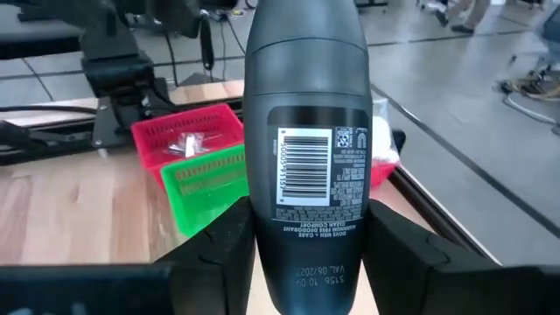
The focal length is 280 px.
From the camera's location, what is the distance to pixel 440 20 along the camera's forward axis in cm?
445.1

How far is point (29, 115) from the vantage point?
514 mm

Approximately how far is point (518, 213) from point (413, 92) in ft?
4.73

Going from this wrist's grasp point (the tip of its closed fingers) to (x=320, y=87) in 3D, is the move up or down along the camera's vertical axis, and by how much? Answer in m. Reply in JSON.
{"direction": "up", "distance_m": 0.038}

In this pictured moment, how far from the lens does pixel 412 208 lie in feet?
1.35

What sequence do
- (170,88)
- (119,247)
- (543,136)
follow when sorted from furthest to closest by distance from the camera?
(543,136)
(170,88)
(119,247)

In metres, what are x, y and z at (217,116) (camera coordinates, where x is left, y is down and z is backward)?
(0.110, -0.073, -0.491)

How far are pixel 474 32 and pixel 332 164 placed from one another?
5315 mm

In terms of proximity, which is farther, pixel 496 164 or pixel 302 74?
pixel 496 164

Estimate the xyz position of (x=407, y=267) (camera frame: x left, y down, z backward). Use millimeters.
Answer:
(-31, 27, -70)

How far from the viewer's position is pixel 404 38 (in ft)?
12.46

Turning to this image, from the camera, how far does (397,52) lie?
11.229 ft

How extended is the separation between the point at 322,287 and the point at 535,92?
373.0 centimetres

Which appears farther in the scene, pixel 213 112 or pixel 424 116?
pixel 424 116

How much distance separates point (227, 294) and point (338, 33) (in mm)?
76

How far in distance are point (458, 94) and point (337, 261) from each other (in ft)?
10.48

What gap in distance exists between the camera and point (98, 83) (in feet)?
1.30

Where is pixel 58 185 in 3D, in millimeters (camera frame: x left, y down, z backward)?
(319, 39, -403)

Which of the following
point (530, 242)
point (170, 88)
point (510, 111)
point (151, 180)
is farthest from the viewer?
point (510, 111)

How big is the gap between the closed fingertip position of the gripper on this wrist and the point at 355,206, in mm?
26

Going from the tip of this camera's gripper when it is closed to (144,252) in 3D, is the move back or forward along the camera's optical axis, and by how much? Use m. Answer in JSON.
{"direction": "forward", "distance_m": 0.225}

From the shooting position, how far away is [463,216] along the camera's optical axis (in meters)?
1.56

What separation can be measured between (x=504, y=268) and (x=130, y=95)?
0.49 m

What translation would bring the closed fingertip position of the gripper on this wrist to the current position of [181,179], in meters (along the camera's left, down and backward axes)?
(0.144, 0.010, -0.273)

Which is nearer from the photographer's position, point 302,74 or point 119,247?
point 302,74

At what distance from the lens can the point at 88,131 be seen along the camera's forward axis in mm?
488

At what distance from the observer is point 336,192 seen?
0.274 ft
